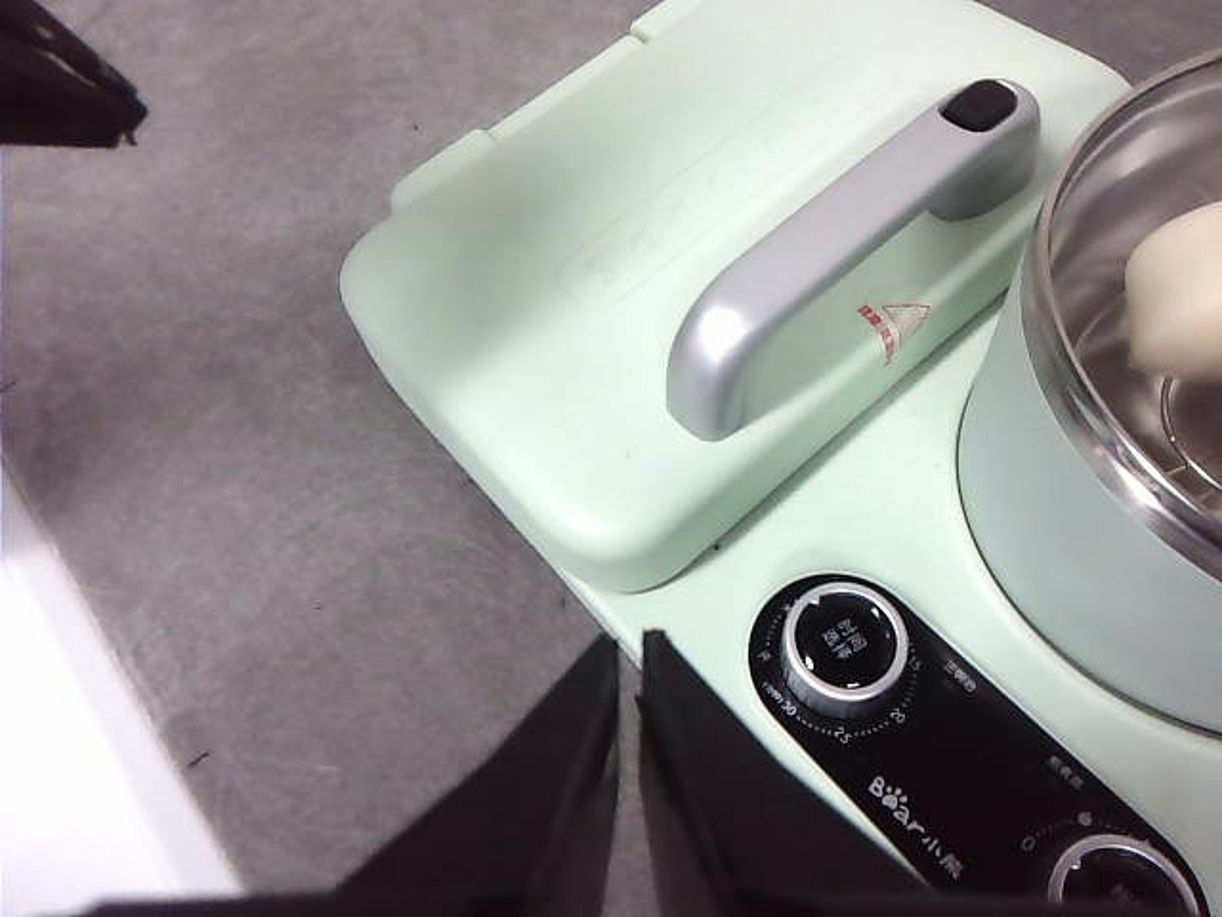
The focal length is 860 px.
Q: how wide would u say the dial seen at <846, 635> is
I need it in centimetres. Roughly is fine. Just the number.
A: 3
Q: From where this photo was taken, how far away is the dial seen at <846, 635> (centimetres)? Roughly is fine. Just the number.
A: 23
